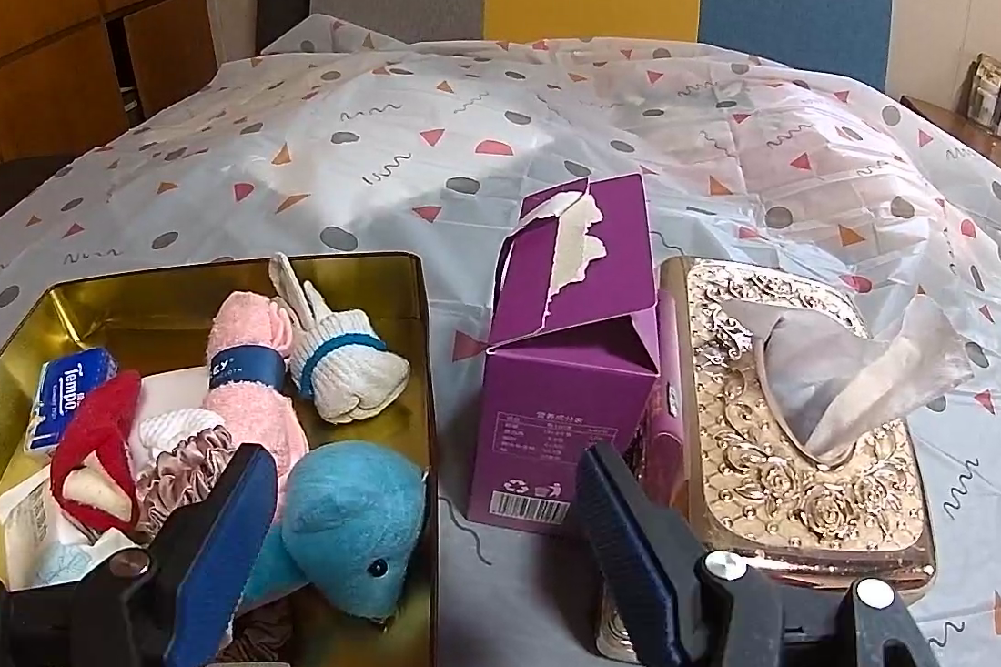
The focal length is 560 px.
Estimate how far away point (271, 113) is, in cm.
64.5
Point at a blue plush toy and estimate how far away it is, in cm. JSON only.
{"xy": [357, 530], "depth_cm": 18.9}
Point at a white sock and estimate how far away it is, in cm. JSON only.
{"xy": [347, 374], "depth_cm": 27.8}
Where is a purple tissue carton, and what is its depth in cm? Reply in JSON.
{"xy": [575, 356], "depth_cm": 17.9}
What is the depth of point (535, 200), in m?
0.25
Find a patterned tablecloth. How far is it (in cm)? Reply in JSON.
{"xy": [528, 137], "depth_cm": 58.5}
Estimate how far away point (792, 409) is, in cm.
16.8
